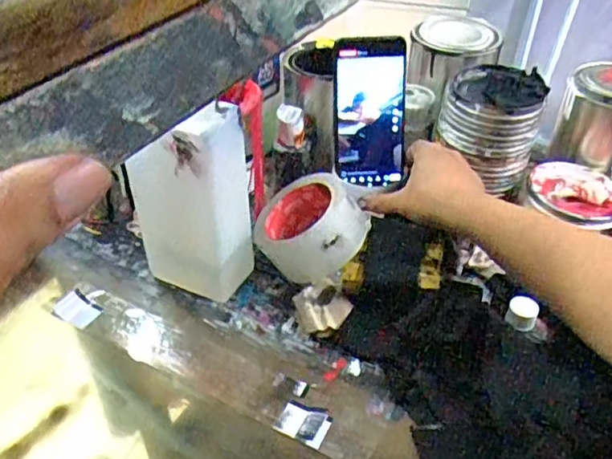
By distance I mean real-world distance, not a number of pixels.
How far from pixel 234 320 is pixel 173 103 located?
1.288 feet

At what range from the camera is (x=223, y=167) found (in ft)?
1.66

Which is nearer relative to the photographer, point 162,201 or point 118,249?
point 162,201

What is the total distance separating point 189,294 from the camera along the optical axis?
0.60 metres

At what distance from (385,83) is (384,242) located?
0.17 m

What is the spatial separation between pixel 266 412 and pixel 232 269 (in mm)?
148

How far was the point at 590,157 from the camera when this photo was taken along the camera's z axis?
0.67 m

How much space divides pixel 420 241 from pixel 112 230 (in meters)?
0.35

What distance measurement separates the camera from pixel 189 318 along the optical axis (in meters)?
0.57

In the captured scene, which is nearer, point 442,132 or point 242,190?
point 242,190

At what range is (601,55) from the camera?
199.8cm

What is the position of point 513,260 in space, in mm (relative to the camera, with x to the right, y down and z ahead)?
(171, 25, 482)

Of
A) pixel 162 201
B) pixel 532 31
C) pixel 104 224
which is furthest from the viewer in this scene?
pixel 532 31

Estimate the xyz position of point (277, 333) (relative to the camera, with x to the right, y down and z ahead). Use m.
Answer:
(-0.027, 0.098, 0.554)

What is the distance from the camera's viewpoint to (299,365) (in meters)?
0.53

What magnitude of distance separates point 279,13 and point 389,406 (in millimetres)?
355

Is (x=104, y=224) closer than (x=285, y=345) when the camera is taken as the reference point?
No

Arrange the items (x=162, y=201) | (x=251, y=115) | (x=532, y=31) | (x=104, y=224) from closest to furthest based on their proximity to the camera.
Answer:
(x=162, y=201), (x=251, y=115), (x=104, y=224), (x=532, y=31)

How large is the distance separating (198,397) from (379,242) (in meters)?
0.22

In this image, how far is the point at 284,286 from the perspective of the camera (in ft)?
1.98

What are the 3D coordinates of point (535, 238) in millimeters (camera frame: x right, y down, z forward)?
(186, 7, 474)

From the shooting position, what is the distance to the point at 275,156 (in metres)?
0.66

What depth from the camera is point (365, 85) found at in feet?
2.01
